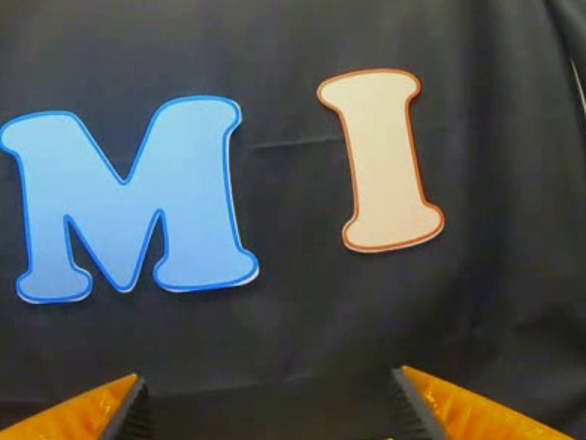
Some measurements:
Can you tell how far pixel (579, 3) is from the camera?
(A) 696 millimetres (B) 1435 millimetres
A

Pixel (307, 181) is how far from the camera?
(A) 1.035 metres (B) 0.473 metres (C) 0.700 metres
C

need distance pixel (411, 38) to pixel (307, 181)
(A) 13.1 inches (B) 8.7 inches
A

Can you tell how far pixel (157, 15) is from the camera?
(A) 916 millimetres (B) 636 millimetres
B

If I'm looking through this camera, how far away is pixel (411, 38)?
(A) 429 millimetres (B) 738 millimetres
B

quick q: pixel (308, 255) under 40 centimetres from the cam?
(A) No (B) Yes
A

